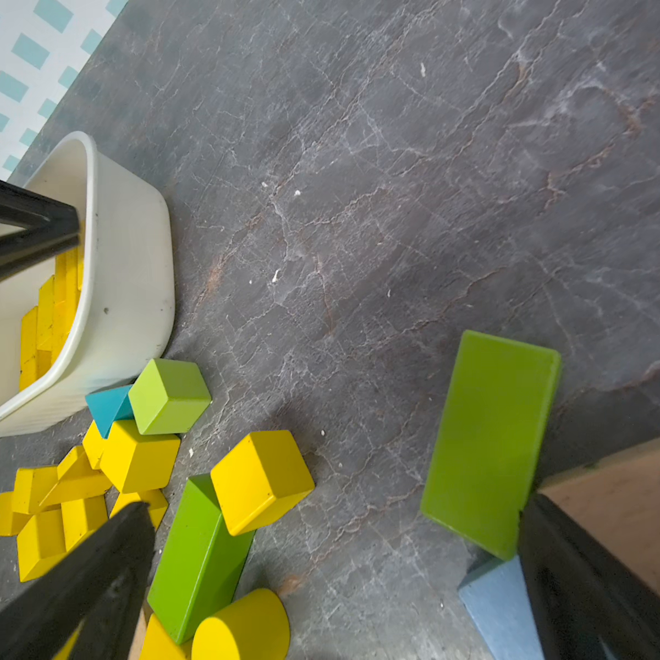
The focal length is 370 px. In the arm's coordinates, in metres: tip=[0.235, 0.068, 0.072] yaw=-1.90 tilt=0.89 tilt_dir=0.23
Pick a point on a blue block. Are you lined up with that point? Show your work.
Blue block: pixel (497, 605)
Going straight down, the gripper lands at: (423, 493)
Gap right in the image ≈ 0.028 m
Gap up in the image ≈ -0.027 m
Image right, in the arm's axes = (cos(yaw), sin(yaw)) = (cos(-1.90), sin(-1.90)) = (-0.323, -0.946)
Image up, in the arm's axes = (-sin(yaw), cos(yaw)) = (0.946, -0.323)
Move = gap right × image right + gap up × image up = 0.028 × (-0.323, -0.946) + (-0.027) × (0.946, -0.323) = (-0.035, -0.018) m
Goal = tip + move = (0.235, 0.068) + (-0.035, -0.018) = (0.200, 0.050) m
Distance to move = √((-0.035)² + (-0.018)²) = 0.039 m
Lined up (within 0.02 m)? 0.039 ≥ 0.02, so no
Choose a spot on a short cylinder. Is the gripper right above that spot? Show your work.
Short cylinder: pixel (240, 626)
Going straight down, the gripper lands at: (423, 493)
Gap right in the image ≈ -0.073 m
Gap up in the image ≈ -0.052 m
Image right, in the arm's axes = (cos(yaw), sin(yaw)) = (cos(-1.90), sin(-1.90)) = (-0.323, -0.946)
Image up, in the arm's axes = (-sin(yaw), cos(yaw)) = (0.946, -0.323)
Move = gap right × image right + gap up × image up = -0.073 × (-0.323, -0.946) + (-0.052) × (0.946, -0.323) = (-0.026, 0.086) m
Goal = tip + move = (0.235, 0.068) + (-0.026, 0.086) = (0.209, 0.154) m
Distance to move = √((-0.026)² + 0.086²) = 0.090 m
Lined up (within 0.02 m)? 0.090 ≥ 0.02, so no
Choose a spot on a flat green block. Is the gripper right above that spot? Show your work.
Flat green block: pixel (491, 440)
Going straight down, the gripper lands at: (423, 493)
Gap right in the image ≈ 0.034 m
Gap up in the image ≈ 0.020 m
Image right, in the arm's axes = (cos(yaw), sin(yaw)) = (cos(-1.90), sin(-1.90)) = (-0.323, -0.946)
Image up, in the arm's axes = (-sin(yaw), cos(yaw)) = (0.946, -0.323)
Move = gap right × image right + gap up × image up = 0.034 × (-0.323, -0.946) + 0.020 × (0.946, -0.323) = (0.008, -0.039) m
Goal = tip + move = (0.235, 0.068) + (0.008, -0.039) = (0.243, 0.029) m
Distance to move = √(0.008² + (-0.039)²) = 0.040 m
Lined up (within 0.02 m)? 0.040 ≥ 0.02, so no
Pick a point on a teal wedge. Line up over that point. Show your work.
Teal wedge: pixel (106, 406)
Going straight down, the gripper lands at: (423, 493)
Gap right in the image ≈ -0.191 m
Gap up in the image ≈ 0.033 m
Image right, in the arm's axes = (cos(yaw), sin(yaw)) = (cos(-1.90), sin(-1.90)) = (-0.323, -0.946)
Image up, in the arm's axes = (-sin(yaw), cos(yaw)) = (0.946, -0.323)
Move = gap right × image right + gap up × image up = -0.191 × (-0.323, -0.946) + 0.033 × (0.946, -0.323) = (0.093, 0.170) m
Goal = tip + move = (0.235, 0.068) + (0.093, 0.170) = (0.328, 0.238) m
Distance to move = √(0.093² + 0.170²) = 0.194 m
Lined up before moving (within 0.02 m)? 0.194 ≥ 0.02, so no
